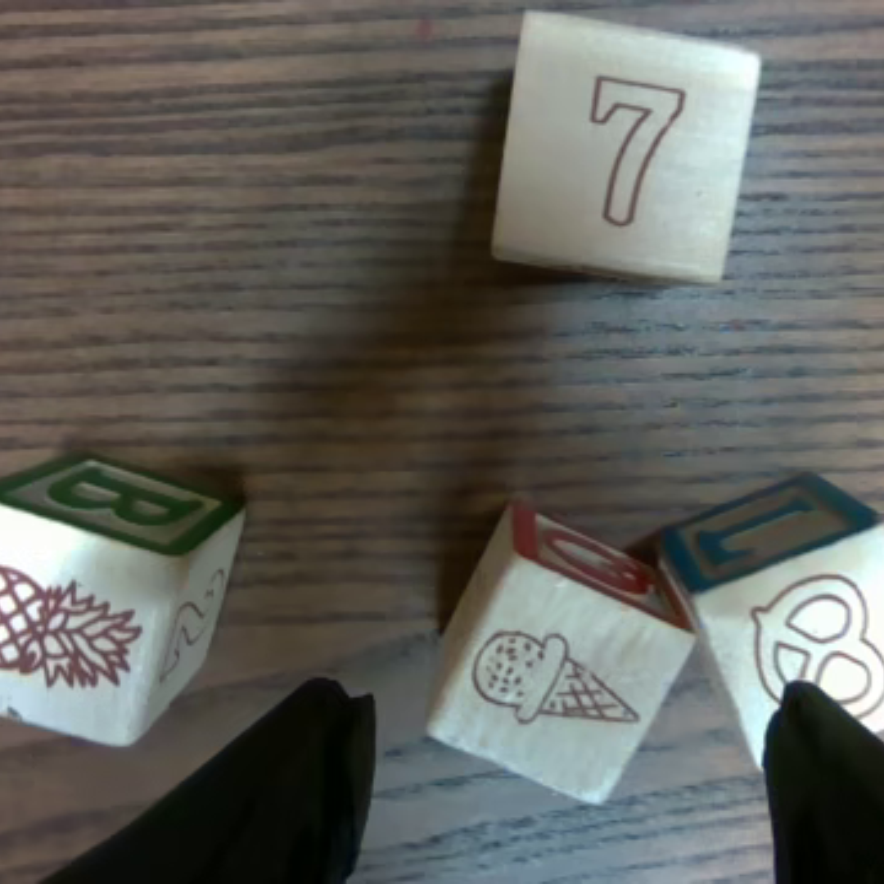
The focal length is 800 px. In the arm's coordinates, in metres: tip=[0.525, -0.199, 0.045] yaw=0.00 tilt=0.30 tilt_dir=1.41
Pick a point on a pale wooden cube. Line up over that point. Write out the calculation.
Pale wooden cube: pixel (632, 99)
Going straight down, the gripper lands at: (532, 660)
Offset right in the image ≈ 0.011 m
Offset up in the image ≈ 0.075 m
Image right, in the arm's axes = (cos(yaw), sin(yaw)) = (cos(0.00), sin(0.00)) = (1.000, 0.000)
Image up, in the arm's axes = (-sin(yaw), cos(yaw)) = (0.000, 1.000)
Move = offset right * image right + offset up * image up = 0.011 * (1.000, 0.000) + 0.075 * (0.000, 1.000) = (0.011, 0.075) m
Goal = tip + move = (0.525, -0.199) + (0.011, 0.075) = (0.536, -0.124) m
Distance to move = sqrt(0.011^2 + 0.075^2) = 0.076 m
Lined up already (within 0.02 m)? 0.076 >= 0.02, so no
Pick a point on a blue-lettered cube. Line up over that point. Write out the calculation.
Blue-lettered cube: pixel (784, 566)
Going straight down, the gripper lands at: (532, 660)
Offset right in the image ≈ 0.035 m
Offset up in the image ≈ 0.014 m
Image right, in the arm's axes = (cos(yaw), sin(yaw)) = (cos(0.00), sin(0.00)) = (1.000, 0.000)
Image up, in the arm's axes = (-sin(yaw), cos(yaw)) = (0.000, 1.000)
Move = offset right * image right + offset up * image up = 0.035 * (1.000, 0.000) + 0.014 * (0.000, 1.000) = (0.035, 0.014) m
Goal = tip + move = (0.525, -0.199) + (0.035, 0.014) = (0.560, -0.185) m
Distance to move = sqrt(0.035^2 + 0.014^2) = 0.038 m
Lined up already (within 0.02 m)? 0.038 >= 0.02, so no
